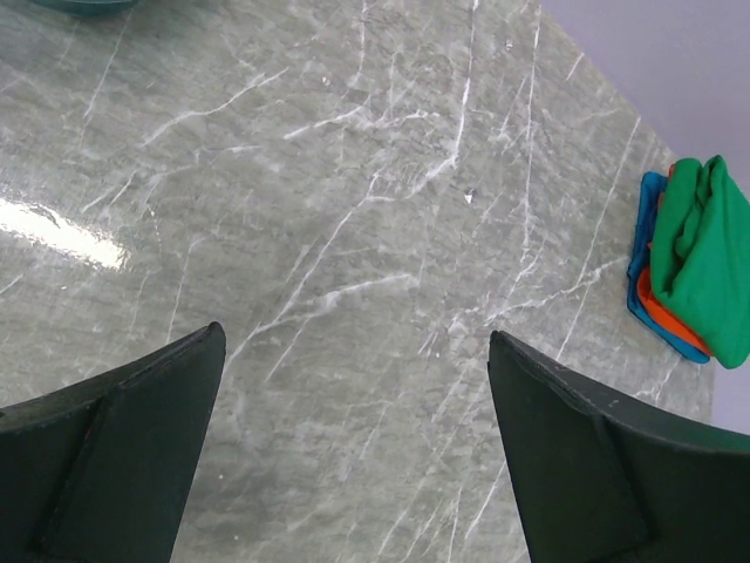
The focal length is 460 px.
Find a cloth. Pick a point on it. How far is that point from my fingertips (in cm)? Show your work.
Where the fingertips would meet: pixel (355, 339), depth ≈ 14.9 cm
Cloth: pixel (701, 231), depth ≈ 55.5 cm
Forward = object depth − fingertip depth = 55.5 − 14.9 = 40.6 cm
Right of the fingertips ≈ 40.7 cm
Down from the fingertips ≈ -8.2 cm
Total distance = √(forward² + right² + down²) = √(40.6² + 40.7² + (-8.2)²) = 58.1 cm
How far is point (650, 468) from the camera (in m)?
0.062
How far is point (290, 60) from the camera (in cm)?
36.1
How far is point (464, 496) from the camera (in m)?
0.429
